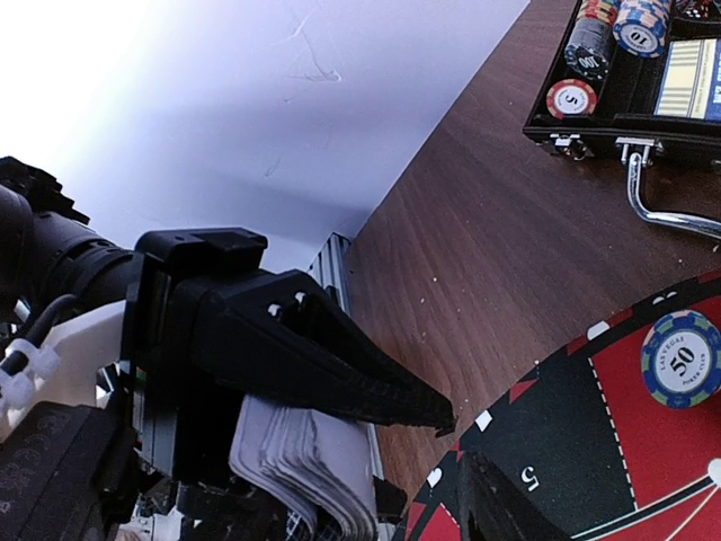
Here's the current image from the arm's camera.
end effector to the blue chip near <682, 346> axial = 3.5cm
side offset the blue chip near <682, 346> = 13.2cm to the right
